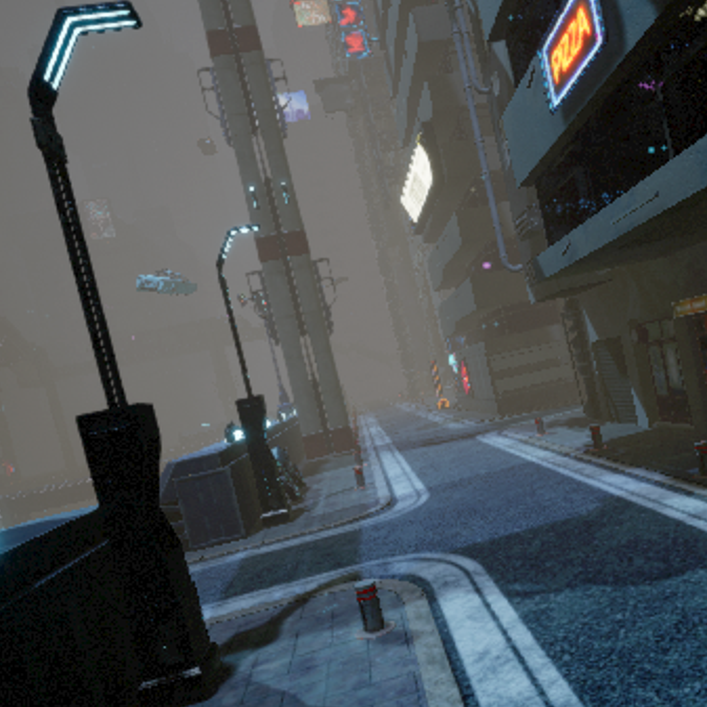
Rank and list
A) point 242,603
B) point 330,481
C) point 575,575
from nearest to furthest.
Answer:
1. point 575,575
2. point 242,603
3. point 330,481

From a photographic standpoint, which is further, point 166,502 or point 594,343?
point 594,343

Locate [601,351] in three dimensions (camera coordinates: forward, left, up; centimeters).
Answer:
(1899, -734, 7)

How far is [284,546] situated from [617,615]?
8.37 meters

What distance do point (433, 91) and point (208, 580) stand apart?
25.2 metres

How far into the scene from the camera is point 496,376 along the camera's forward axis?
30.2 m

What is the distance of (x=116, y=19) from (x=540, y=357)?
83.6ft

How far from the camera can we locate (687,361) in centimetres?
1376

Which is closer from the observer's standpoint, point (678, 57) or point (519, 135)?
point (678, 57)

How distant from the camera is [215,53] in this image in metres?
31.9

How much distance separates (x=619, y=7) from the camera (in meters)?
8.21

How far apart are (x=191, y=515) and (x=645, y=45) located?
12.5 meters

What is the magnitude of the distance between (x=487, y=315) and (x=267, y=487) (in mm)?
21265

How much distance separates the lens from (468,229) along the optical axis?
30582mm

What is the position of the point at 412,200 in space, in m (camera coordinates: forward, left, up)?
(39.23, -3.58, 8.64)

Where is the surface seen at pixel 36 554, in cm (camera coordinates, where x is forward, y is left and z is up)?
(671, 285, -189)

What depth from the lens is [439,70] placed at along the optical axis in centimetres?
3386

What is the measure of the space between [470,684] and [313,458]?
25.6 m

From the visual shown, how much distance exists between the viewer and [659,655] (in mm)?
5033

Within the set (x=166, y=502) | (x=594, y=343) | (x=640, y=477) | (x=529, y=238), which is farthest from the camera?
(x=594, y=343)

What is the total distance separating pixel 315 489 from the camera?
20423 millimetres

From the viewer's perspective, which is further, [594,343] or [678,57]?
[594,343]

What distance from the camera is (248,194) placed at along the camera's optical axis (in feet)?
104
